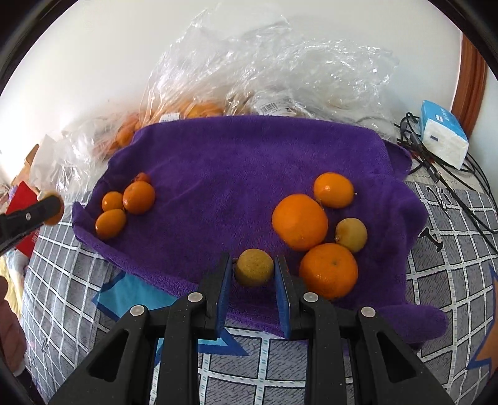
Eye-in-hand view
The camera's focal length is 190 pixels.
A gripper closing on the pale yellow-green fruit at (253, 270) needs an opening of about 0.9 inches.
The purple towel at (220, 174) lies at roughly 8.2 inches from the camera.
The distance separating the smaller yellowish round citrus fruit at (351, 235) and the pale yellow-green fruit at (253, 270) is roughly 2.9 inches.
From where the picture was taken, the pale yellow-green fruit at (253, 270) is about 4.3 inches away.
